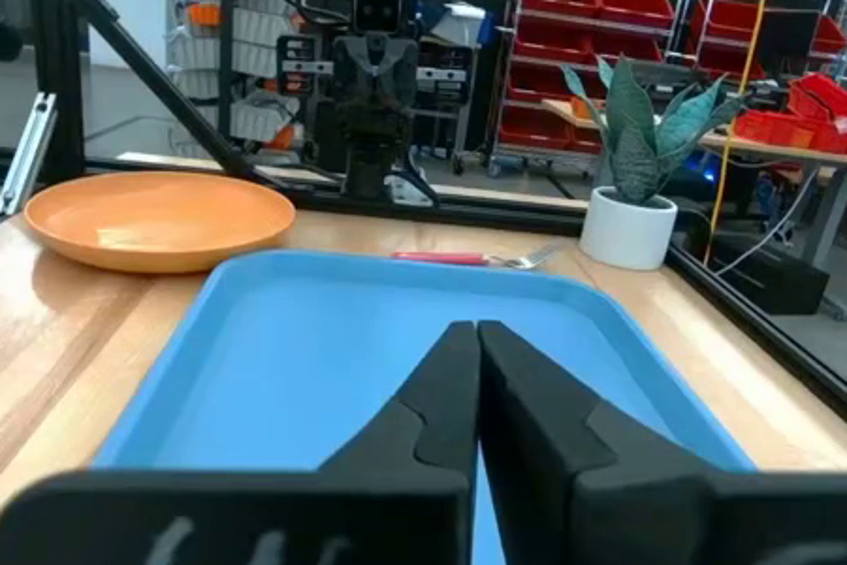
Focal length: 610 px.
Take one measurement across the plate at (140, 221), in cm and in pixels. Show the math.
Real size ≈ 22.5 cm
Opposite edges: (29, 222), (290, 222)
Size in the image = 290 - 29 = 261 px
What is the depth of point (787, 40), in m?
3.340
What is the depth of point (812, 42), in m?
3.384
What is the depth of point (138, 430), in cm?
28.7
